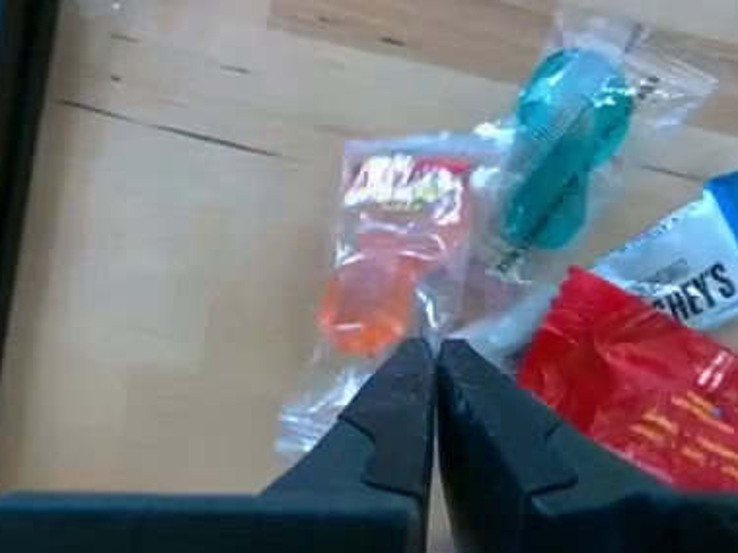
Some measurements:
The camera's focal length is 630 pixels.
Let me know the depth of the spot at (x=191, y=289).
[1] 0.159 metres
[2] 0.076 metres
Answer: [1]
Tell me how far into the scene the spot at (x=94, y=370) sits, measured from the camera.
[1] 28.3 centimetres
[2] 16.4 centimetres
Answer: [2]
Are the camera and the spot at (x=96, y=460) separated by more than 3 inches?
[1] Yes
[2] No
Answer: [1]
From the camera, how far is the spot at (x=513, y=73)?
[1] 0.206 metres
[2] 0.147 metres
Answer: [2]
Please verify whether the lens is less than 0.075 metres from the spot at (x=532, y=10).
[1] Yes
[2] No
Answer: [2]
